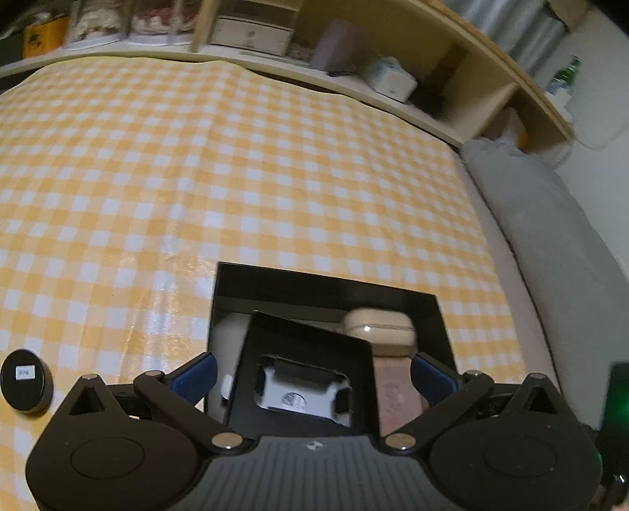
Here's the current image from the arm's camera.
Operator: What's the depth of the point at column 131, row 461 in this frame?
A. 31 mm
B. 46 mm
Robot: B.
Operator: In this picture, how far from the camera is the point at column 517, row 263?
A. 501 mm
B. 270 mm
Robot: A.
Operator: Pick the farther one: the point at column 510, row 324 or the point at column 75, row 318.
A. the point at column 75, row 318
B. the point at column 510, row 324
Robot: B.
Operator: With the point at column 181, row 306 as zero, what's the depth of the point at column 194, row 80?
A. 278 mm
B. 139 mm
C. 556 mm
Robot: B.
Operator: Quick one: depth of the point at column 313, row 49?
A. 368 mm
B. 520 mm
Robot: B.
